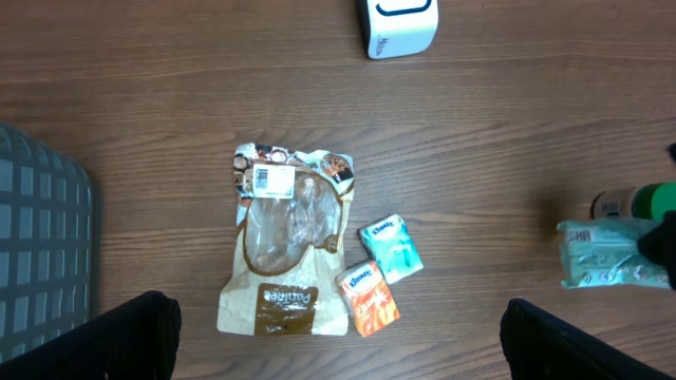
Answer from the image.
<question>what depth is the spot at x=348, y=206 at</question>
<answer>437 mm.</answer>
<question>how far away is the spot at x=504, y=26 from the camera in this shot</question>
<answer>500 mm.</answer>
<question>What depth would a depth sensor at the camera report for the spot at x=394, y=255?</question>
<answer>412 mm.</answer>
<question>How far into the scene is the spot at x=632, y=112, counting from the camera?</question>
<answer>496 mm.</answer>
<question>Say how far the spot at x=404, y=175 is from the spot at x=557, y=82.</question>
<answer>271 mm.</answer>
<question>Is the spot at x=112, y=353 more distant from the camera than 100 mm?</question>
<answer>No.</answer>
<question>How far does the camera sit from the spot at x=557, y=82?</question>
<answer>494 mm.</answer>
